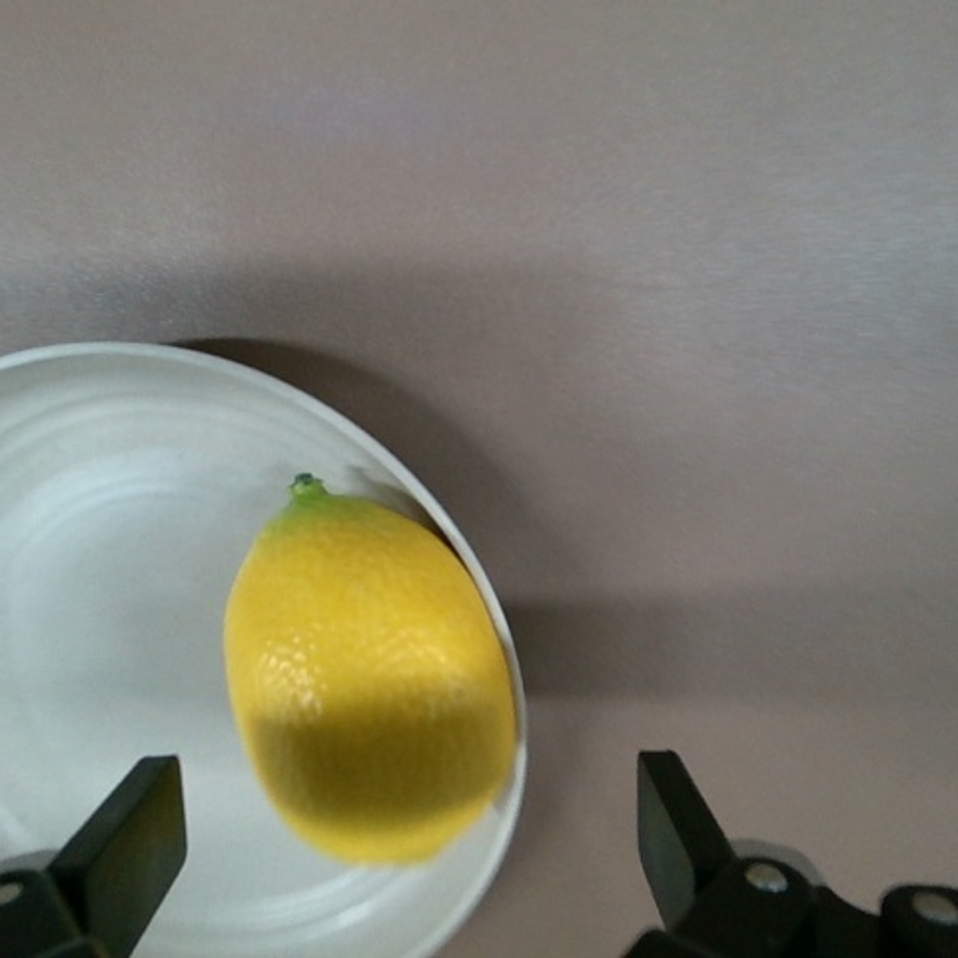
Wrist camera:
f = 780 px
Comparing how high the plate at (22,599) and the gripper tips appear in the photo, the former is higher.
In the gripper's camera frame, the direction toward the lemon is up.
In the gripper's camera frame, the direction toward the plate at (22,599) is up.
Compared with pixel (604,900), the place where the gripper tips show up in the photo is higher.
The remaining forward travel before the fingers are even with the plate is 2.3 inches.
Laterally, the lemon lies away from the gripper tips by 0.3 inches left.
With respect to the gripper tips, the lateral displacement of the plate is 4.5 inches left.
